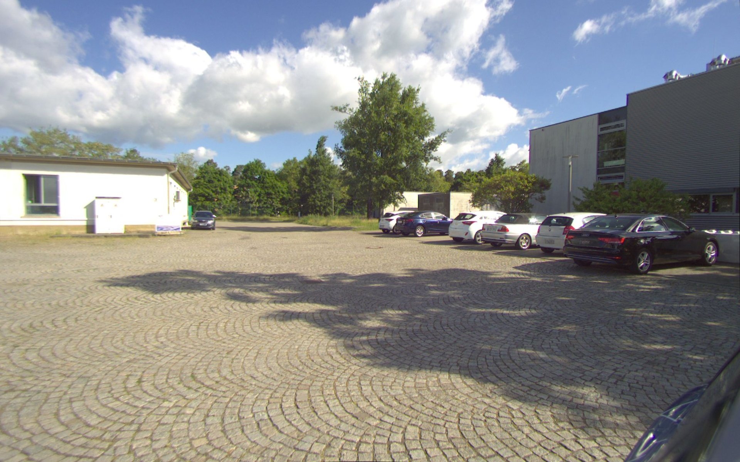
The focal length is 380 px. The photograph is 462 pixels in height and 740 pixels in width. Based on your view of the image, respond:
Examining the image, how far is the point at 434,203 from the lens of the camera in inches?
2157

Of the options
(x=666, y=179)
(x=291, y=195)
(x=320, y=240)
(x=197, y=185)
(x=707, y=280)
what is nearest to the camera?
(x=707, y=280)

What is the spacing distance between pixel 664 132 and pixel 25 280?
29.4 m

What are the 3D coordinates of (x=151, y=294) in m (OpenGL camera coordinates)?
(-4.09, -1.26, -7.33)

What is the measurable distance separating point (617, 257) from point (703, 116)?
1800 centimetres

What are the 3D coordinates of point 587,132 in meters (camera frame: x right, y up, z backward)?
(15.76, 6.42, -27.08)

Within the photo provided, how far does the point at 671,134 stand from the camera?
872 inches

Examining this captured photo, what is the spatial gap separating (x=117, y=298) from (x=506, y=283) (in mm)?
7849

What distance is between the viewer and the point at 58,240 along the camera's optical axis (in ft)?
61.4

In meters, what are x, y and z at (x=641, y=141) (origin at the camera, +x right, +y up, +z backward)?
(17.10, 5.09, -23.66)

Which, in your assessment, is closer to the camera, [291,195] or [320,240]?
[320,240]

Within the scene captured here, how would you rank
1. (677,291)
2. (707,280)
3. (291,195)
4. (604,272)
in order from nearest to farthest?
1. (677,291)
2. (707,280)
3. (604,272)
4. (291,195)

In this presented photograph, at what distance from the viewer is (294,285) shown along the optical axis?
869cm

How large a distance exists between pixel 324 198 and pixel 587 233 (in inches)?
2078

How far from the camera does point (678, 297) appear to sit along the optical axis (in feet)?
22.6

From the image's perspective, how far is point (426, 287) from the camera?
27.7 ft

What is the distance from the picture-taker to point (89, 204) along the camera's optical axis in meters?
21.9

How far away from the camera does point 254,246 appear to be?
57.2ft

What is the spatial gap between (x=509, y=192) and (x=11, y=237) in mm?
27437

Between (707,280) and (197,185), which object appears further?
(197,185)

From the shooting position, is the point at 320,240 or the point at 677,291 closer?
the point at 677,291

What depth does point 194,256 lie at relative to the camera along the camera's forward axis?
13325 millimetres

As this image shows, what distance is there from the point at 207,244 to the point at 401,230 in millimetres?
10418
